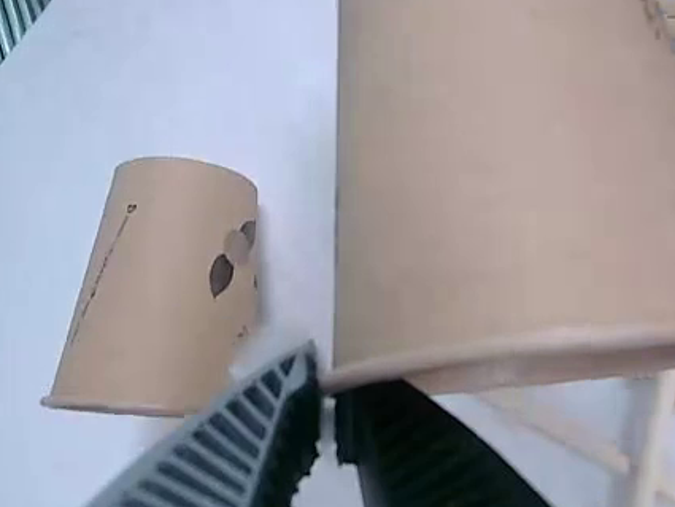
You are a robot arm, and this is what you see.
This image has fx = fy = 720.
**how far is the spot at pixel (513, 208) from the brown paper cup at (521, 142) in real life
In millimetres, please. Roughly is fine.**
10

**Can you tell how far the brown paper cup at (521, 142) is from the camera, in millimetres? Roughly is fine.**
98

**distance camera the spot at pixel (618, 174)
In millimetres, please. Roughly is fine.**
95

